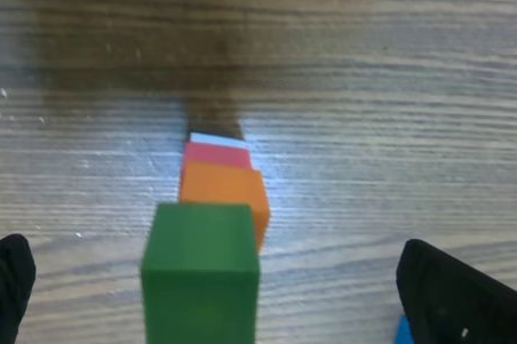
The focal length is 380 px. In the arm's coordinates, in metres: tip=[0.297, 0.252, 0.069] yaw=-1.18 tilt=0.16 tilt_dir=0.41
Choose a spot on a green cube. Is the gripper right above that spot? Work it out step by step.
Green cube: pixel (200, 269)
Where the gripper would land: (214, 256)
Gap right in the image ~ -0.003 m
Gap up in the image ~ 0.012 m, after correcting for the viewing angle (in raw pixels, the point is below the landing spot)
Image right, in the arm's axes = (cos(yaw), sin(yaw)) = (cos(-1.18), sin(-1.18)) = (0.381, -0.925)
Image up, in the arm's axes = (-sin(yaw), cos(yaw)) = (0.925, 0.381)
Move = gap right * image right + gap up * image up = -0.003 * (0.381, -0.925) + 0.012 * (0.925, 0.381) = (0.010, 0.007) m
New position = tip + move = (0.297, 0.252) + (0.010, 0.007) = (0.307, 0.259) m
Distance to move = sqrt(0.010**2 + 0.007**2) = 0.012 m
Lined up (within 0.02 m)? 0.012 < 0.02, so yes
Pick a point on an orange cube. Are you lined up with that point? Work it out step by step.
Orange cube: pixel (232, 194)
Where the gripper would land: (214, 256)
Gap right in the image ~ 0.005 m
Gap up in the image ~ 0.012 m
Image right, in the arm's axes = (cos(yaw), sin(yaw)) = (cos(-1.18), sin(-1.18)) = (0.381, -0.925)
Image up, in the arm's axes = (-sin(yaw), cos(yaw)) = (0.925, 0.381)
Move = gap right * image right + gap up * image up = 0.005 * (0.381, -0.925) + 0.012 * (0.925, 0.381) = (0.013, 0.000) m
New position = tip + move = (0.297, 0.252) + (0.013, 0.000) = (0.310, 0.252) m
Distance to move = sqrt(0.013**2 + 0.000**2) = 0.013 m
Lined up (within 0.02 m)? 0.013 < 0.02, so yes
